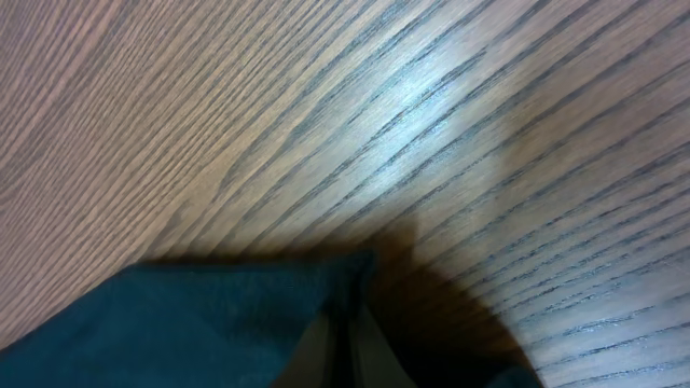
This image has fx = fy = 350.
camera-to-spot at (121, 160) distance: 0.18 metres
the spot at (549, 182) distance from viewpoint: 0.11 metres
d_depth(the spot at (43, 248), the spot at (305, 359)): 0.16 metres
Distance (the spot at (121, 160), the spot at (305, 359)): 0.17 metres
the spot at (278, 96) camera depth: 0.14 metres
